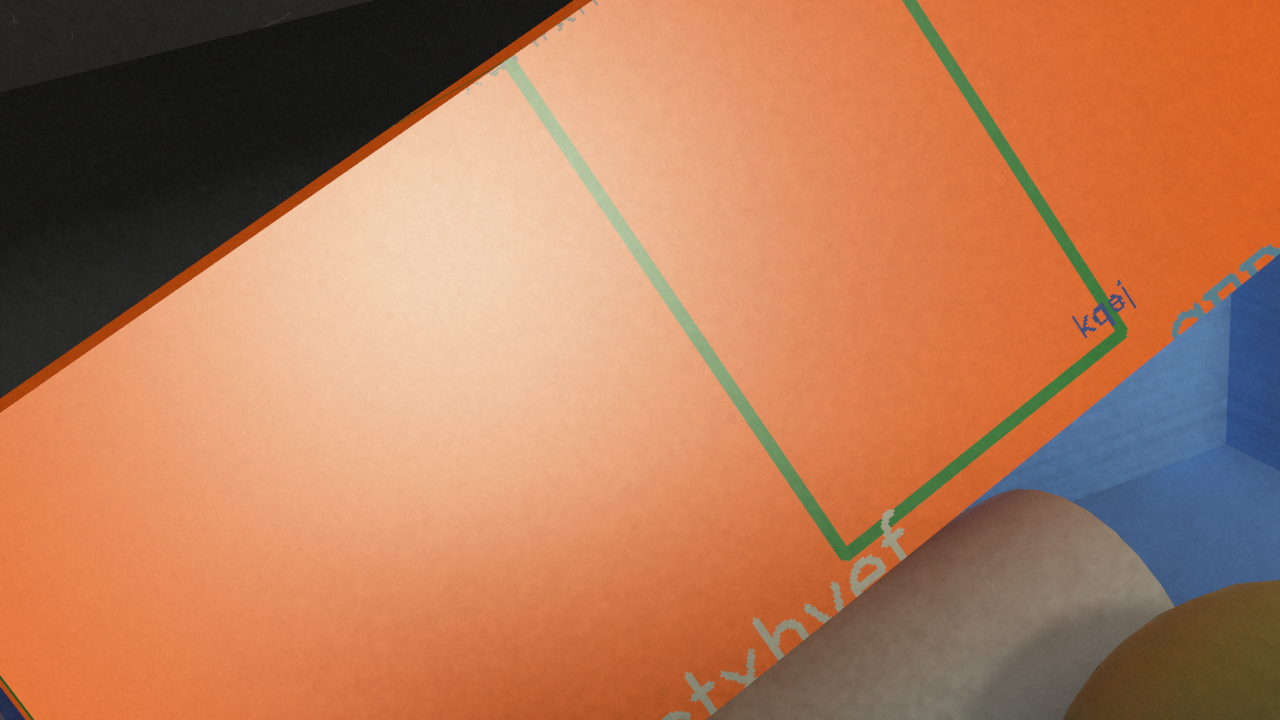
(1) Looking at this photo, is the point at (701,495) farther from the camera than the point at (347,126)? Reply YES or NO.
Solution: NO.
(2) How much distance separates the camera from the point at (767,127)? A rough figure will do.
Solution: Roughly 0.29 meters from the viewpoint.
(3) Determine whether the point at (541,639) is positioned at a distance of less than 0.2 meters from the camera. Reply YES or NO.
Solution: NO.
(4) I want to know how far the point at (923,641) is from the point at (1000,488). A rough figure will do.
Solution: Estimated: 0.15 meters.
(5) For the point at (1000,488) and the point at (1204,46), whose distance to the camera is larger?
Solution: The point at (1000,488) is deeper.
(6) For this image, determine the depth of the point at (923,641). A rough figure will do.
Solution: Depth: 0.32 meters.
